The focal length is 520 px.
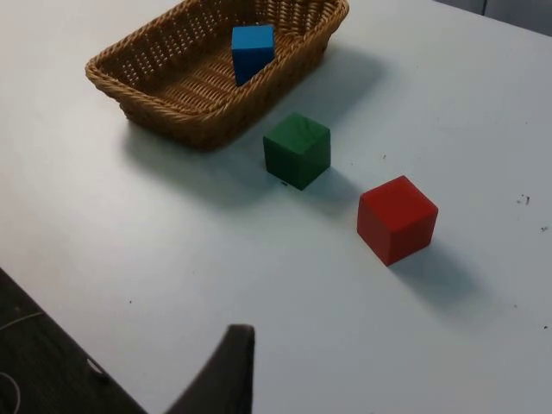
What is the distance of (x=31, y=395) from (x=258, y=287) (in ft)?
3.23

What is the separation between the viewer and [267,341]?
1.417ft

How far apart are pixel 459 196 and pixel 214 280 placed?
255 mm

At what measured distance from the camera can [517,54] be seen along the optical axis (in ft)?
2.22

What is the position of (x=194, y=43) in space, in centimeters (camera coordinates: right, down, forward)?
(-10.6, -23.6, 69.9)

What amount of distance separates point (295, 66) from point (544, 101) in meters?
0.29

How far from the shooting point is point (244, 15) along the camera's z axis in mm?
745

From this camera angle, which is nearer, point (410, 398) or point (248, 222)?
point (410, 398)

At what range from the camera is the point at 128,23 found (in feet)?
2.58

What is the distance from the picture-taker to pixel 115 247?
50.6 cm

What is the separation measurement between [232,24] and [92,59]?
21.9cm

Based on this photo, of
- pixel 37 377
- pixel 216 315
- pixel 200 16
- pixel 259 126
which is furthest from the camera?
pixel 37 377

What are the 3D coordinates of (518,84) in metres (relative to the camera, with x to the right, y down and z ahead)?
(0.292, -0.166, 0.636)

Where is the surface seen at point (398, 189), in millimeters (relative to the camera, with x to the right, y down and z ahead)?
(109, -29, 464)

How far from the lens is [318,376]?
1.343 ft

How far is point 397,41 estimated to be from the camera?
0.71 metres

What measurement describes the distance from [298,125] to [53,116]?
317 mm

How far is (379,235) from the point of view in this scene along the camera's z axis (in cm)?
45.7

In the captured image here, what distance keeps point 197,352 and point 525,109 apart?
1.493 ft

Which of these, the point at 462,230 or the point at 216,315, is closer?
the point at 216,315

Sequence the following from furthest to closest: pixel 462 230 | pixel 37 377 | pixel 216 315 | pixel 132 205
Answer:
pixel 37 377 > pixel 132 205 > pixel 462 230 > pixel 216 315

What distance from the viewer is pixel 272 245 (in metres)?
0.50

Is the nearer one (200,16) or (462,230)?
(462,230)
